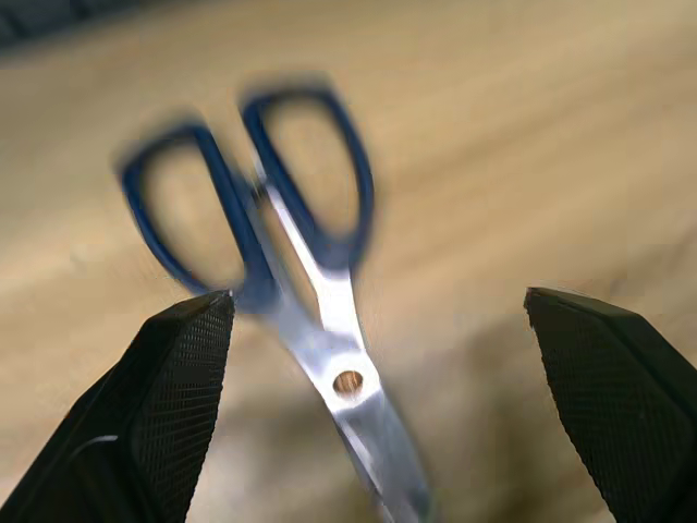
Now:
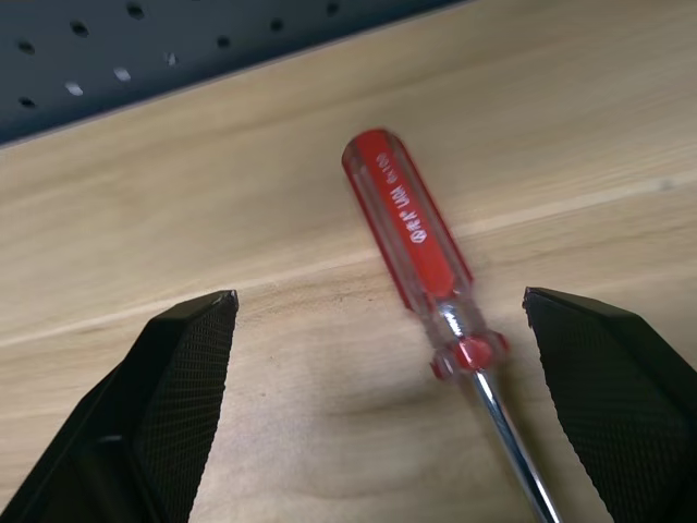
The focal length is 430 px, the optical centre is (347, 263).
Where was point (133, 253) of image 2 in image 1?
out of view
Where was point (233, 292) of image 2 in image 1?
on the gripper
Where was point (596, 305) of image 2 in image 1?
on the gripper
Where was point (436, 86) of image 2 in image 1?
out of view
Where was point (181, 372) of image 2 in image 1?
on the gripper
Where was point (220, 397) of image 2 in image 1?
on the gripper
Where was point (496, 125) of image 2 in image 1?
out of view
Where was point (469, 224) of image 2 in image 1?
out of view
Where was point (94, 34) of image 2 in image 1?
out of view
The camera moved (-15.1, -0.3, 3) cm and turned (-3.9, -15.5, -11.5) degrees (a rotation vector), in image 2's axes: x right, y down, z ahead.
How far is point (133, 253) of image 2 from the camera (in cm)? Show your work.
In image 1: out of view, so can't triangulate
Depth ≈ 17.6 cm
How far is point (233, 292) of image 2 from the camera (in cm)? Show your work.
In image 1: it moves with the camera, so can't triangulate
Depth ≈ 10.5 cm
